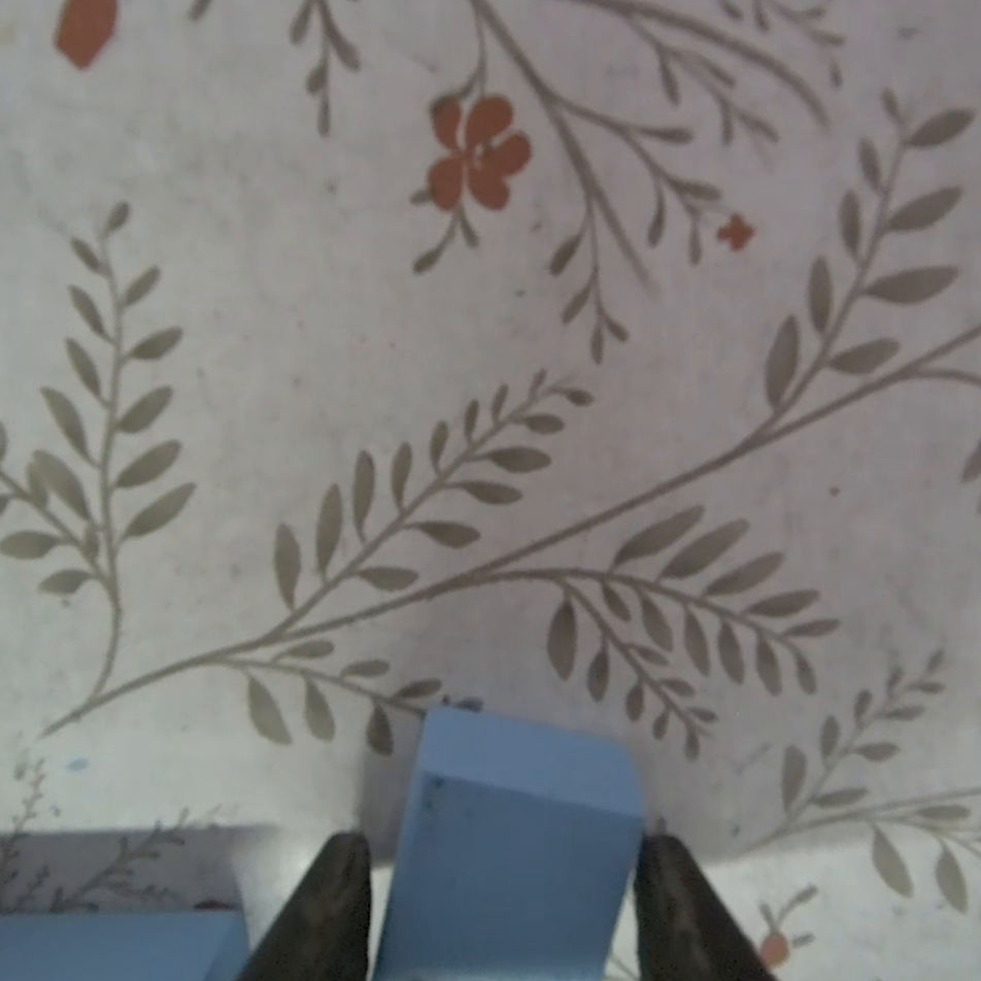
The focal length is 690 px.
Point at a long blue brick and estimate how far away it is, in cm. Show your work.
Location: (521, 830)
Opposite edges: (387, 908), (607, 950)
Size in pixels = √((607 − 387)² + (950 − 908)²) = 224 px
Real size ≈ 2.8 cm
Depth = focal length × real size / size in pixels = 690 × 2.8 / 224 = 8.6 cm
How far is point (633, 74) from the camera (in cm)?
8.2
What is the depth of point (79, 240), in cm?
8.6
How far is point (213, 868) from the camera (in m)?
0.10
